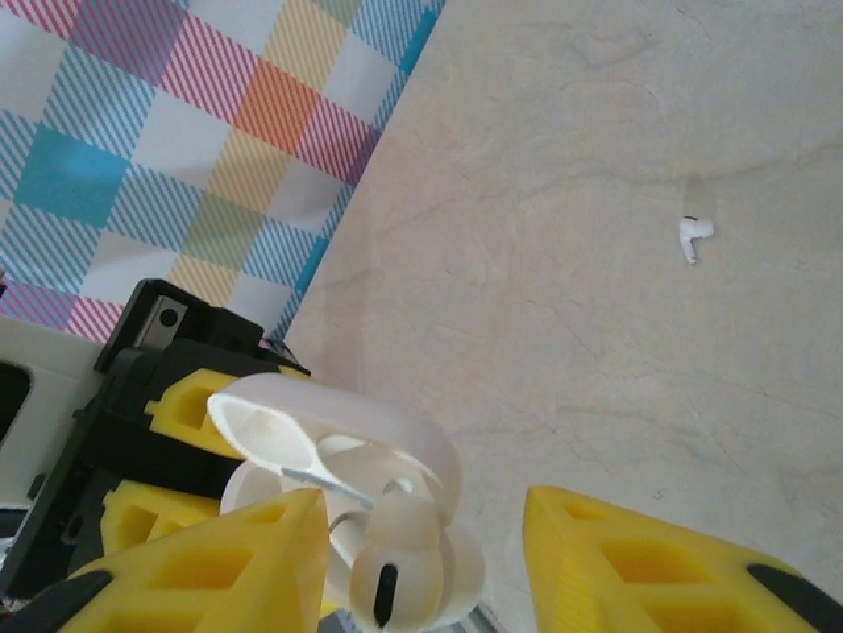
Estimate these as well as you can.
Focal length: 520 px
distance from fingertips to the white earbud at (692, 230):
342 millimeters
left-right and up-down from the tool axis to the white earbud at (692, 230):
190 millimeters to the right, 31 millimeters down
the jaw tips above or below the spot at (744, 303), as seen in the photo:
below
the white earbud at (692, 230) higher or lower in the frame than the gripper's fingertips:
higher
